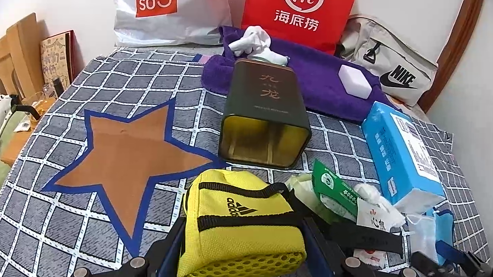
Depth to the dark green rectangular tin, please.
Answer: ~6.7 inches
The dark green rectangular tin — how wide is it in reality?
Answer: ~3.0 inches
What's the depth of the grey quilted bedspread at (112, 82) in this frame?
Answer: ~10.3 inches
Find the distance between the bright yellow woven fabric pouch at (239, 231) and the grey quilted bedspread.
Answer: ~12.3 inches
